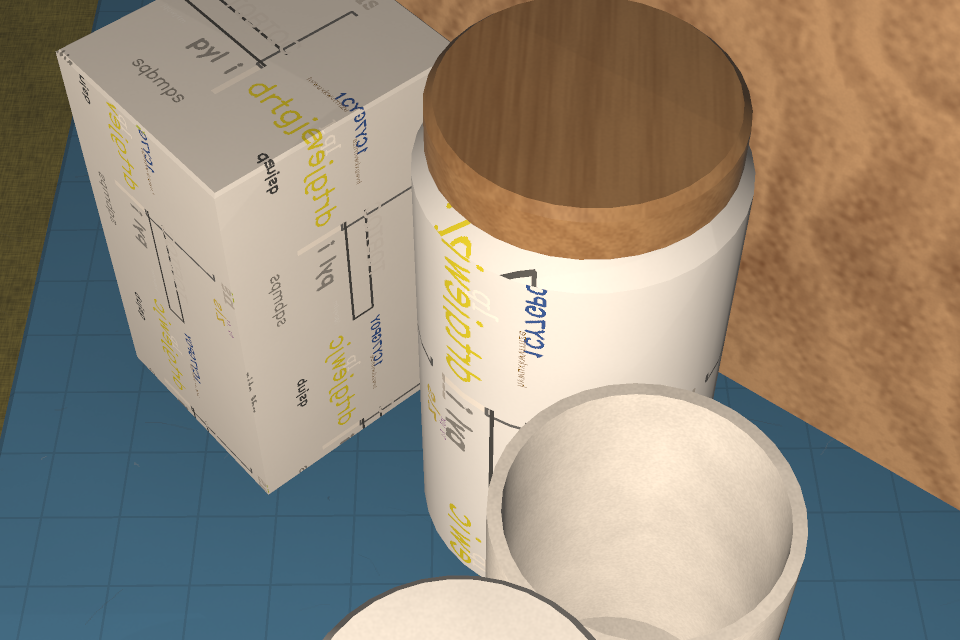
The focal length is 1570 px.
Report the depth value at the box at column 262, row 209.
About 14.4 in from the camera.

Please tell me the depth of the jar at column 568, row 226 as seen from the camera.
12.2 in from the camera.

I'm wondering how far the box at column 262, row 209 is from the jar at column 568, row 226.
approx 3.5 in

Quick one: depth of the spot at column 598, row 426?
Roughly 13.7 in from the viewpoint.

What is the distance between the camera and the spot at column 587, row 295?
Roughly 12.6 in from the viewpoint.

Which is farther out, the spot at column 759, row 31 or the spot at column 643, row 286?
The spot at column 759, row 31.

